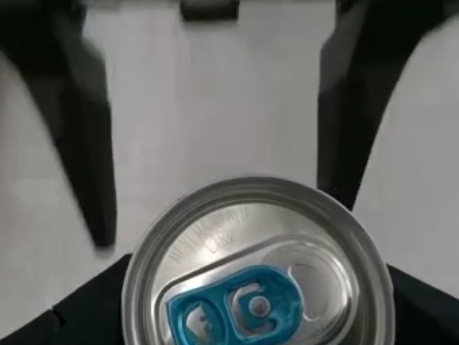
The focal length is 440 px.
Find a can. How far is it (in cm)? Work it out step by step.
Pixel: (257, 301)
Edges: (122, 307), (393, 307)
Span in the image = 393 − 122 = 271 px
Physical span ≈ 4.9 cm
Distance = focal length × physical span ÷ span in the image = 440 × 4.9 ÷ 271 = 8.0 cm
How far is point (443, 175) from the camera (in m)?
0.333
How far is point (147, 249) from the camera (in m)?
0.083
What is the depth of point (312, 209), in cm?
8.6
